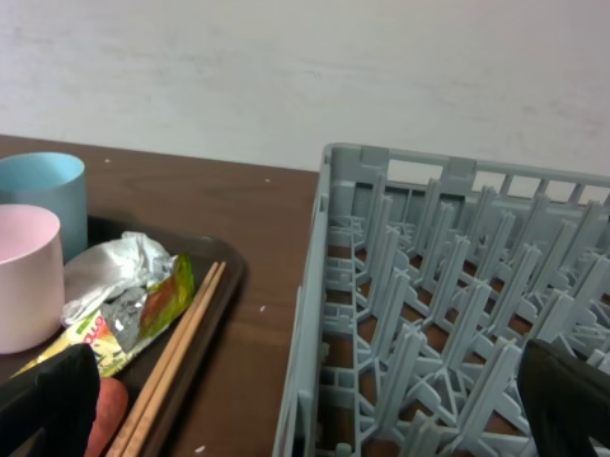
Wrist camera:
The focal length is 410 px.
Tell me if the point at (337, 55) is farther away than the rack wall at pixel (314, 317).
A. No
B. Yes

B

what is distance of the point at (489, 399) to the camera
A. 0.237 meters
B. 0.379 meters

A

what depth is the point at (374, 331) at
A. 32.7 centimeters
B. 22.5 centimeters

A

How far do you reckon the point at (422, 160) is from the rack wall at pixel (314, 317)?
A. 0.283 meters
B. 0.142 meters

A

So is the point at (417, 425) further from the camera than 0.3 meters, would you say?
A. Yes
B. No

B

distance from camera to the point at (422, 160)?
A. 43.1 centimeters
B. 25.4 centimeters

A

